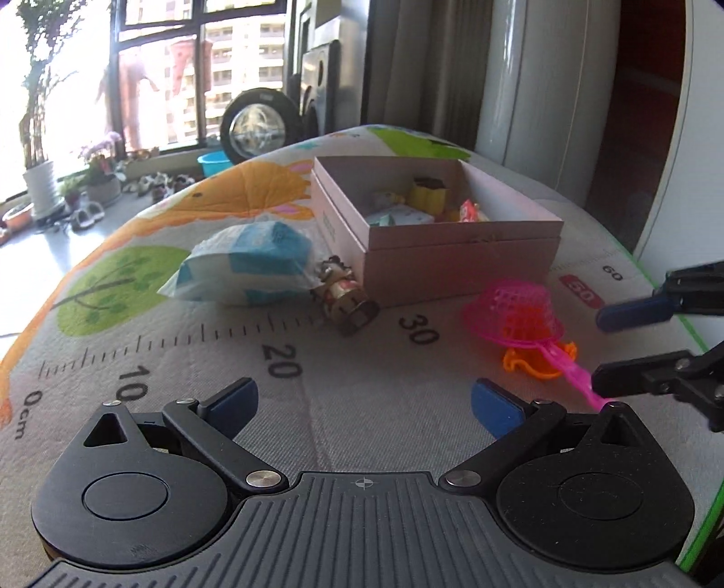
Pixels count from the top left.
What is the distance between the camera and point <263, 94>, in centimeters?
Roughly 144.8 centimeters.

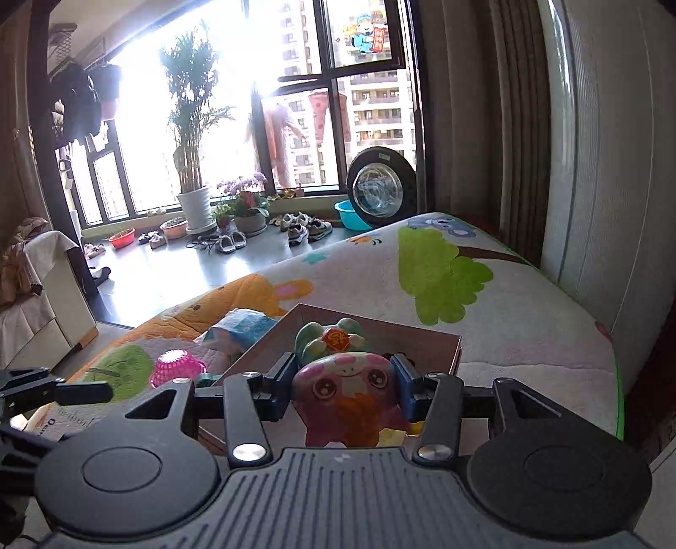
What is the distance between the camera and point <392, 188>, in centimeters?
Roughly 165.8 centimeters.

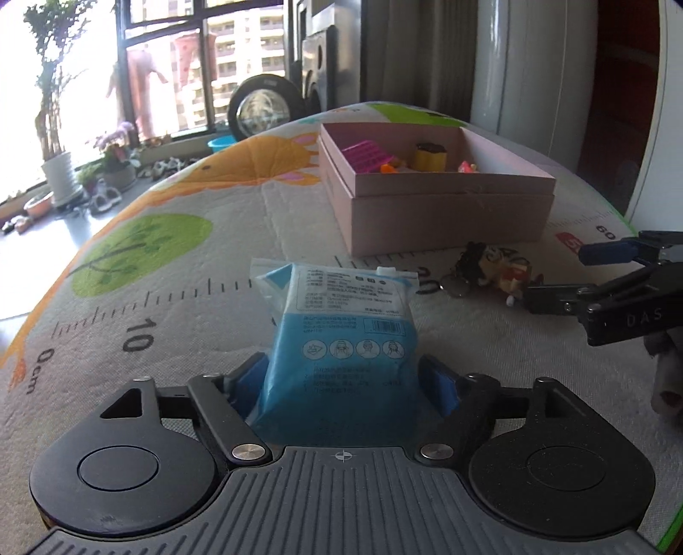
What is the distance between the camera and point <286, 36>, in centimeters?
Roughly 182.3 centimeters.

